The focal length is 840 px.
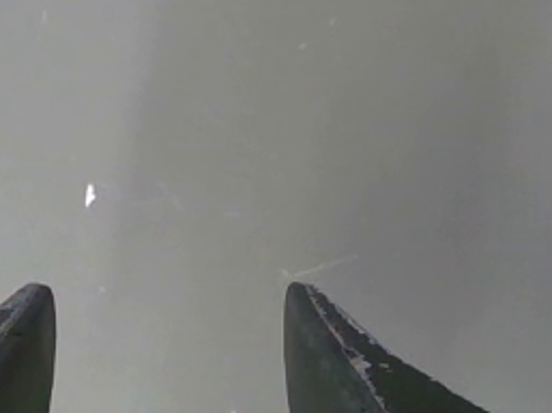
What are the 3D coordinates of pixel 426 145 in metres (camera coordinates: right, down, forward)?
(0.039, -0.016, 0.225)

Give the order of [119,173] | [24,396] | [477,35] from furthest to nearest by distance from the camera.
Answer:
[119,173] → [477,35] → [24,396]

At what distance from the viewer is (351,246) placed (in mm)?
231

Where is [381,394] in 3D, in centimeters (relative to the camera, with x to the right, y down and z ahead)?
(1.2, 2.1, 9.7)

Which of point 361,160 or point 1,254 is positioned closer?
point 361,160

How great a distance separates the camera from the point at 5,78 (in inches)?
10.36

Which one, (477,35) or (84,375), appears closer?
(477,35)

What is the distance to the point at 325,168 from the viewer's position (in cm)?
23.3

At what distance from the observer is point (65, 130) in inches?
10.12

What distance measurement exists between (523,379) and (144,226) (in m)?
0.112

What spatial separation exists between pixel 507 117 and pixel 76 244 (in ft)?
0.428

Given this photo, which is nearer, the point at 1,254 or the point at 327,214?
the point at 327,214

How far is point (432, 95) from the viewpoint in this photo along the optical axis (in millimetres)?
224

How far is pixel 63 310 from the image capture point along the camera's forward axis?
258mm

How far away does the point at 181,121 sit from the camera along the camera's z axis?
0.805ft

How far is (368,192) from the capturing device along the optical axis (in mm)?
229

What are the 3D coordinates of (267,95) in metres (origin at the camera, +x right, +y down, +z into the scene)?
(-0.003, -0.031, 0.238)

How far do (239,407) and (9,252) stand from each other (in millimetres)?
89

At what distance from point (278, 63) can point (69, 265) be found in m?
0.089

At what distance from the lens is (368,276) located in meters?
0.230

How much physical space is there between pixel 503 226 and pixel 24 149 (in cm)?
14.5

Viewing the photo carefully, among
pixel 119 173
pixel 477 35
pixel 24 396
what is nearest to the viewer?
pixel 24 396
